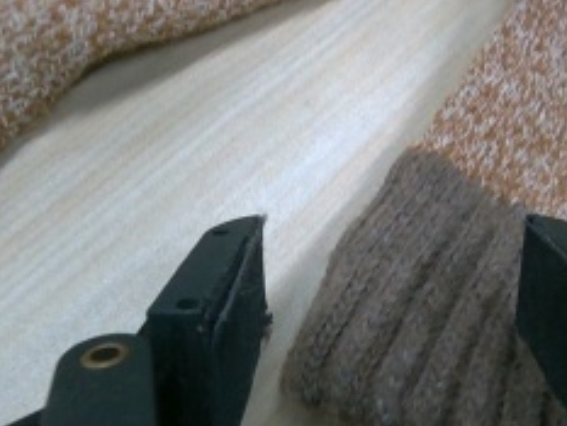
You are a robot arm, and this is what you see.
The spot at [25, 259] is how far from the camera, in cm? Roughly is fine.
13 cm

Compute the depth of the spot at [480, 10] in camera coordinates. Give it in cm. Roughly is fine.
16 cm

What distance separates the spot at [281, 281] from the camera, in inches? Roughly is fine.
5 in

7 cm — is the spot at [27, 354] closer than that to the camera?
no

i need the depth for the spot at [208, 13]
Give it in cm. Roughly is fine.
15 cm

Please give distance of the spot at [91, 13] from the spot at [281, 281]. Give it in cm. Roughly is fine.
8 cm

